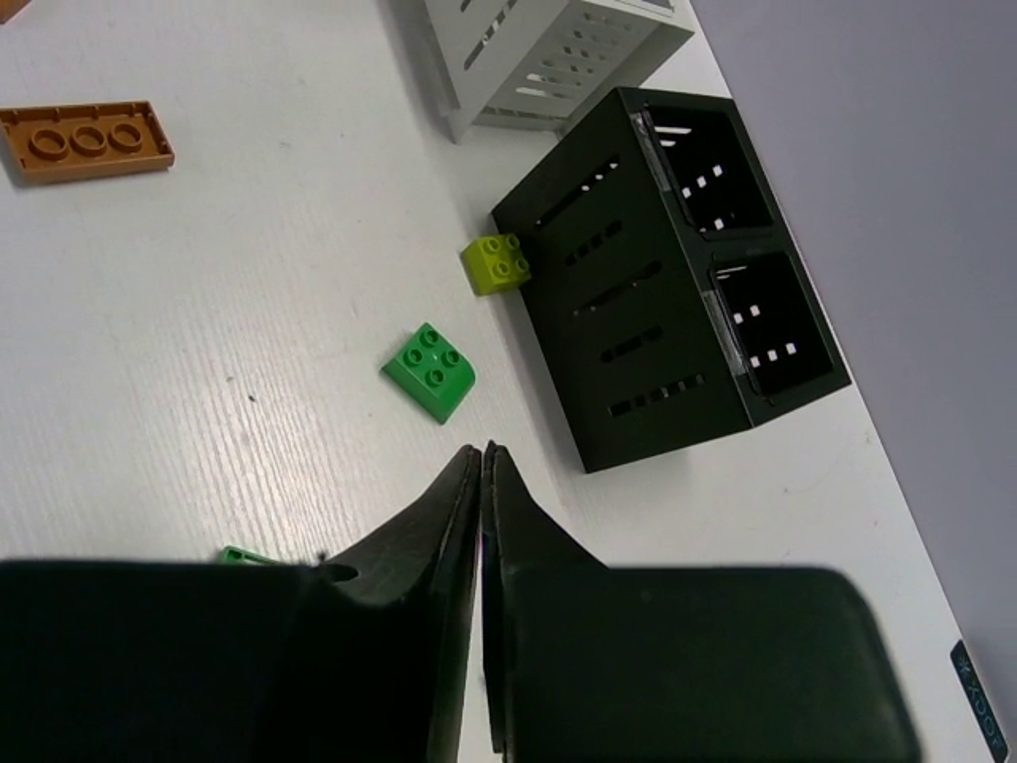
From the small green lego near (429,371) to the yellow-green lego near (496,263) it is 8.9 cm.
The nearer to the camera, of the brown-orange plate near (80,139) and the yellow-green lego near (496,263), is the brown-orange plate.
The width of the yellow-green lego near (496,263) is 3.7 cm.
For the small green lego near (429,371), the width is 4.6 cm.
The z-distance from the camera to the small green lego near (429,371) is 34.0 cm.
